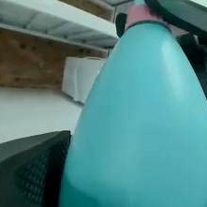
From where the picture was taken, the spot at pixel (15, 115) is about 54.7 cm away.
By my estimate, the spot at pixel (91, 20) is 47.5 cm from the camera.
From where the picture was taken, the spot at pixel (12, 68) is about 92.5 cm away.
